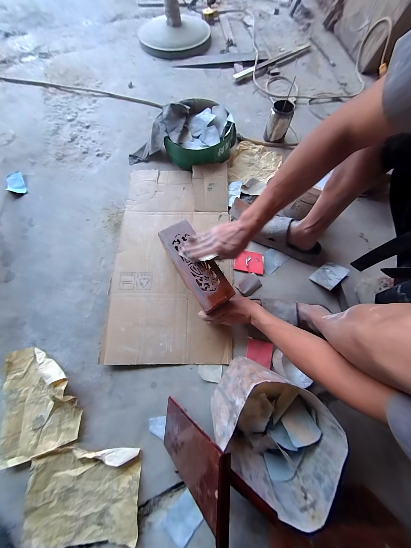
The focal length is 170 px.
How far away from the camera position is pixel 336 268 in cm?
57.3

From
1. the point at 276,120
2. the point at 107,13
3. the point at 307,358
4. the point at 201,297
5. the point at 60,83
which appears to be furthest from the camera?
the point at 107,13

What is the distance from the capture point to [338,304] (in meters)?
0.559

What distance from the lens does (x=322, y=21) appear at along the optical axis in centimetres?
93.5

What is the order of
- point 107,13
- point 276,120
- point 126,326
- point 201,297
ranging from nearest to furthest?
point 201,297 < point 126,326 < point 276,120 < point 107,13

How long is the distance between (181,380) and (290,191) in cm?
55.0

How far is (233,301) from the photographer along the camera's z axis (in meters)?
0.475

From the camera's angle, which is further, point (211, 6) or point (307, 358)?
point (211, 6)

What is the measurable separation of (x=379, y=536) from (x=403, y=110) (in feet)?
2.498

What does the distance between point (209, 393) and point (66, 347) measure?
44.5 centimetres

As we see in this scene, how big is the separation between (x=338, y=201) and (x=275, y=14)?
4.710 feet

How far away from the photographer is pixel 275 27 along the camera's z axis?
0.971 metres

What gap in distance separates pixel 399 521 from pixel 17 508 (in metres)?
0.890

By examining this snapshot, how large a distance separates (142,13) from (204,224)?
1.499m

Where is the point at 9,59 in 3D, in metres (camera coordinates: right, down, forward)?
(-1.027, -1.125, 0.910)

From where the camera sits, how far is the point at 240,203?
2.062 feet

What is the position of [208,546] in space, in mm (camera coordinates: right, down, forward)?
(7, 638, 407)

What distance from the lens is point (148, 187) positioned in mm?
670

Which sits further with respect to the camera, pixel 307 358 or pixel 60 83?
pixel 60 83

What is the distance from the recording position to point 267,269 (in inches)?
23.53

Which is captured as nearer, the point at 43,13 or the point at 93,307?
the point at 93,307

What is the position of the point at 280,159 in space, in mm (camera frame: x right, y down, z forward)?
(304, -467, 709)

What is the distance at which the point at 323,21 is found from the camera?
0.926 m
